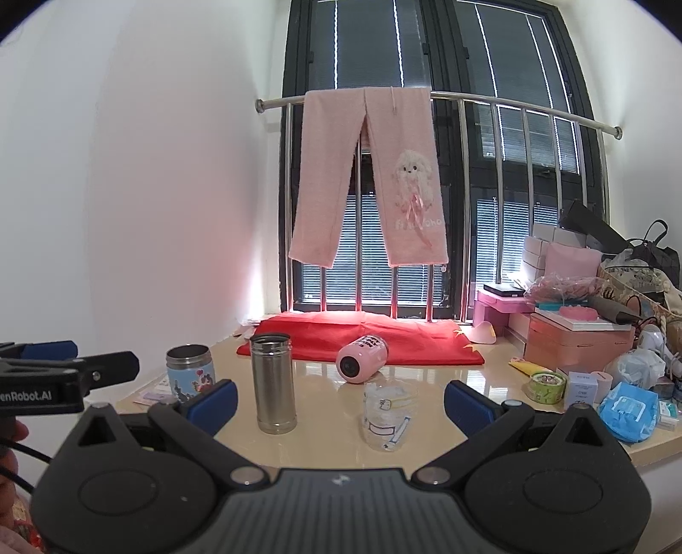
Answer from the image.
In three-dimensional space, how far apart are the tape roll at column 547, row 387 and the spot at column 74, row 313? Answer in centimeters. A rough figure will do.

approx 86 centimeters

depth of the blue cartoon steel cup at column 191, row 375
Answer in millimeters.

Roughly 449 millimeters from the viewpoint.

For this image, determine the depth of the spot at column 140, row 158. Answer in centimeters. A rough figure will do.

About 52 centimeters from the camera.

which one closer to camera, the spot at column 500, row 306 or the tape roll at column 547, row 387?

It looks like the tape roll at column 547, row 387 is nearer.

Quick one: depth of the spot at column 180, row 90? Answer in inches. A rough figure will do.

Around 23 inches.

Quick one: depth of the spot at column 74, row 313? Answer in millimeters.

I'd estimate 398 millimeters.

